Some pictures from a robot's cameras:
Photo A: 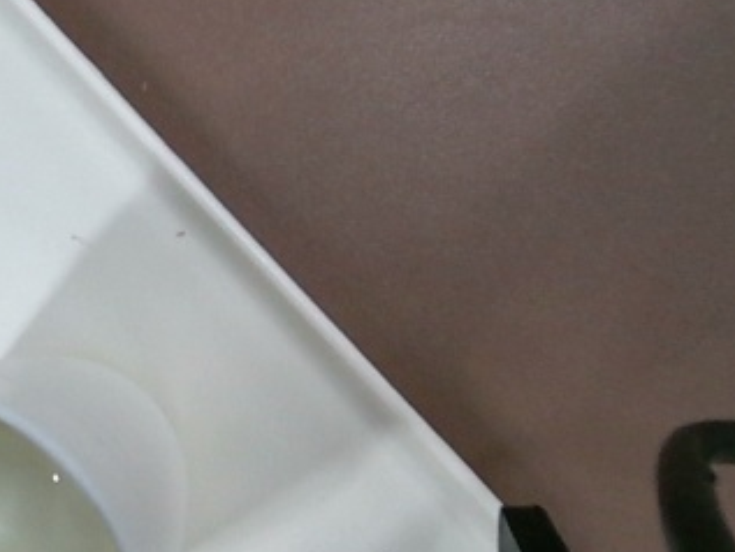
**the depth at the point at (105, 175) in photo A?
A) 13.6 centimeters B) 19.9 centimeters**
B)

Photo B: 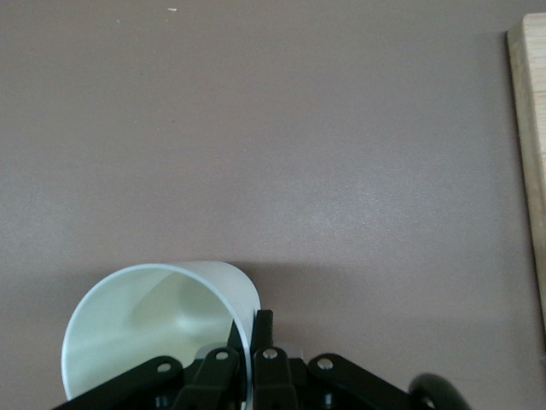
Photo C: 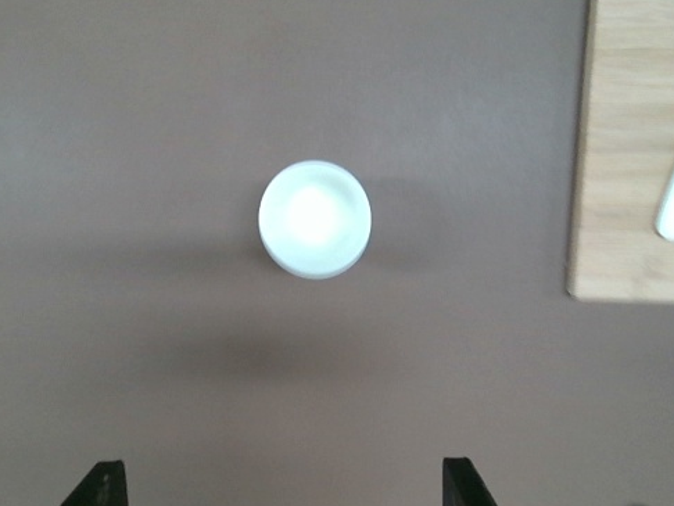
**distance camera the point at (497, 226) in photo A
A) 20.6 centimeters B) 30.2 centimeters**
A)

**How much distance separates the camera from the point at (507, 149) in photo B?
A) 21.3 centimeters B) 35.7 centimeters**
A)

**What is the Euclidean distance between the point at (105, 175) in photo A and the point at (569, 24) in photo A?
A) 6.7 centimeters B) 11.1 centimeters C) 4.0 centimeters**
B)

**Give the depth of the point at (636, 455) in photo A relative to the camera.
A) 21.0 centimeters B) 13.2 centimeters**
A)

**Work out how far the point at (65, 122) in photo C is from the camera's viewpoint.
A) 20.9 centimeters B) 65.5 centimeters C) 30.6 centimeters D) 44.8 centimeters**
D)

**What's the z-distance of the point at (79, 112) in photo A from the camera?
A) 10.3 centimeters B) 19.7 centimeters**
B)

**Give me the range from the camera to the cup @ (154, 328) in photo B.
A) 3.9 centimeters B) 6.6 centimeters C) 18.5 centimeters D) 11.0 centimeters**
C)

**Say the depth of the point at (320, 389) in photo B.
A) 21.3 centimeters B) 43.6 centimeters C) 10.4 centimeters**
C)

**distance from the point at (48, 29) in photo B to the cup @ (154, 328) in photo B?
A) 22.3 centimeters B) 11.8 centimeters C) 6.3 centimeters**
A)

